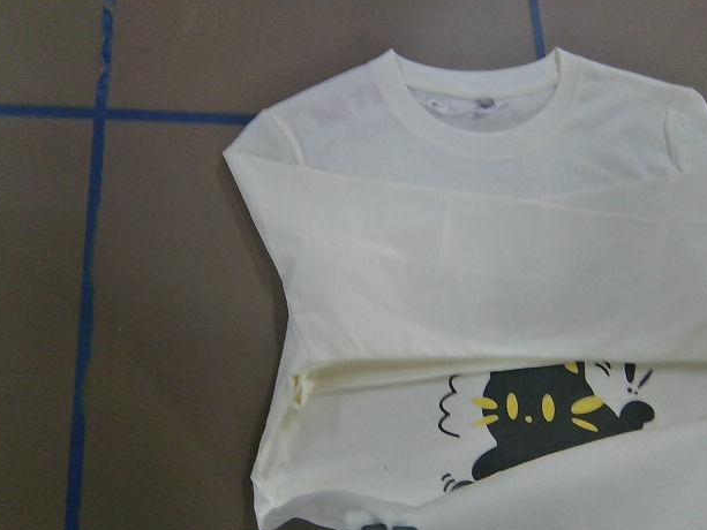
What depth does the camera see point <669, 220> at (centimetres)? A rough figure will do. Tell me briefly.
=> The distance between the lens and point <669, 220> is 46cm.
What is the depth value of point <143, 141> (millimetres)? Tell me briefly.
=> The distance from the camera to point <143, 141> is 463mm.
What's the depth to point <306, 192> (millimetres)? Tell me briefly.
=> The estimated depth of point <306, 192> from the camera is 441mm.
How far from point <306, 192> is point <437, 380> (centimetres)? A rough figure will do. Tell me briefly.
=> Measured in 3D, the distance from point <437, 380> to point <306, 192> is 18cm.
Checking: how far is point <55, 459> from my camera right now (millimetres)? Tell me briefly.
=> Point <55, 459> lies at roughly 391mm from the camera.
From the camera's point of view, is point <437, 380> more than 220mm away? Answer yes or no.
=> yes
